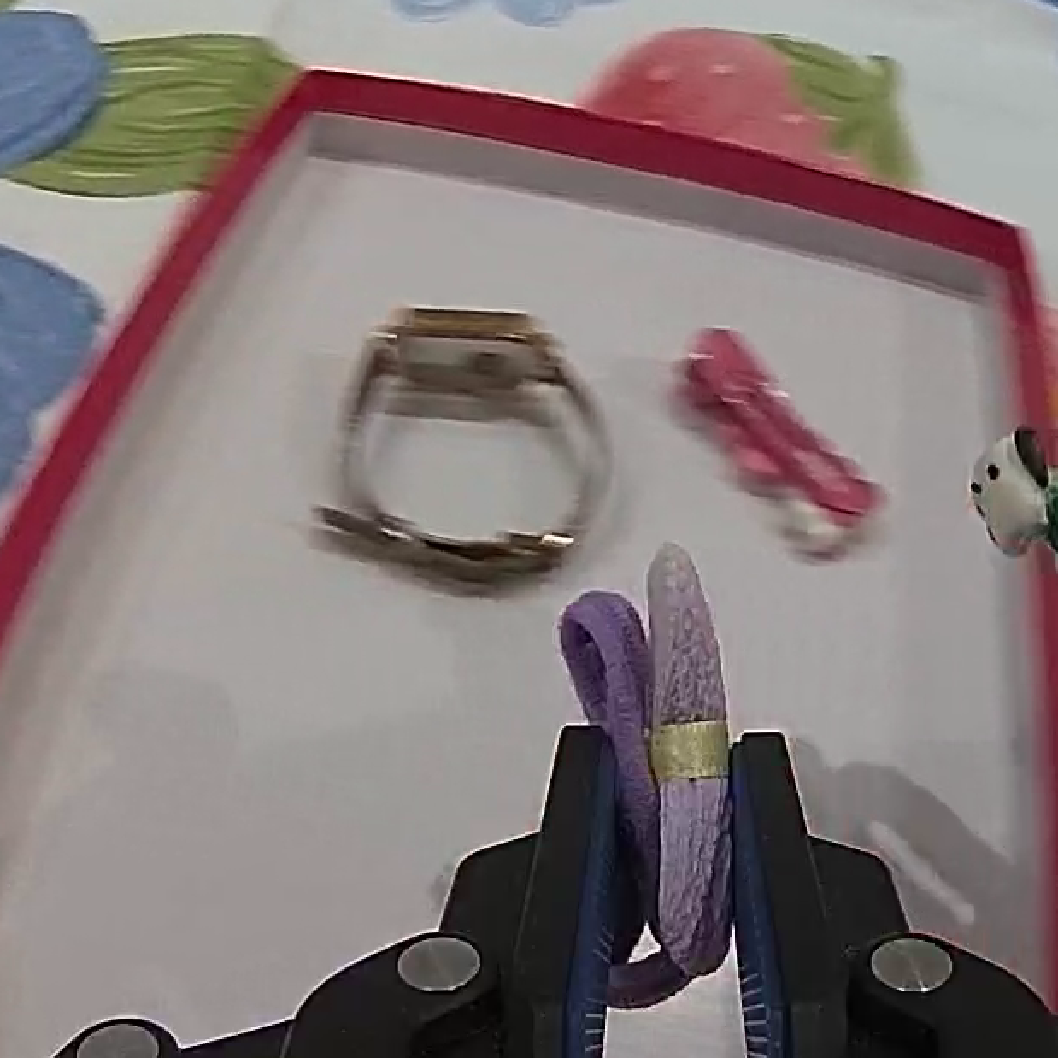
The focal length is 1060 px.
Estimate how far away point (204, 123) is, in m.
0.267
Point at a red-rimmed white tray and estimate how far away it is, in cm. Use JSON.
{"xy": [1016, 330], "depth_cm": 26.9}
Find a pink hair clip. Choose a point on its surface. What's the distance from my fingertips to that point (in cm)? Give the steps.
Where the fingertips would meet: pixel (665, 770), depth ≈ 13.1 cm
Pink hair clip: pixel (776, 441), depth ≈ 24.4 cm
Forward = object depth − fingertip depth = 24.4 − 13.1 = 11.3 cm
Right of the fingertips ≈ 2.6 cm
Down from the fingertips ≈ -4.7 cm
Distance = √(forward² + right² + down²) = √(11.3² + 2.6² + (-4.7)²) = 12.5 cm
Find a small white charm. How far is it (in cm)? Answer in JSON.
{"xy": [1007, 484], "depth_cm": 15.3}
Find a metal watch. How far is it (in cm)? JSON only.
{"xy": [469, 450], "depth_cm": 23.6}
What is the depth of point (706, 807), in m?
0.113
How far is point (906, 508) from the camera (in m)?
0.252
